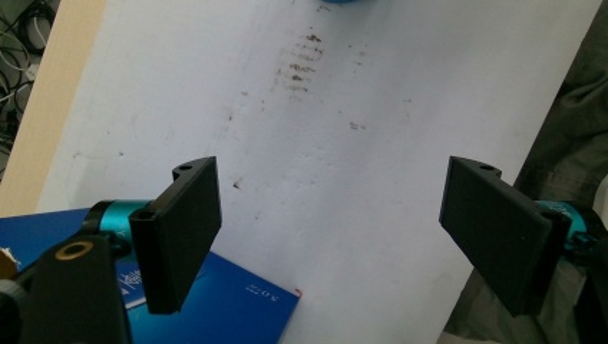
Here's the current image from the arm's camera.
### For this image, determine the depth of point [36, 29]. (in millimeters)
1154 millimeters, roughly.

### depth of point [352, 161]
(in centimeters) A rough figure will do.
33 centimeters from the camera.

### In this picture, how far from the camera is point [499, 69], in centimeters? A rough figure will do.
The depth is 30 centimeters.

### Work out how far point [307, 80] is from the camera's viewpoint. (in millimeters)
Roughly 333 millimeters from the viewpoint.

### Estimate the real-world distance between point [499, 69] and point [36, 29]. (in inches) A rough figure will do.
Approximately 60 inches.

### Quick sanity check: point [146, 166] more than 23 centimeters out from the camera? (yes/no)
Yes

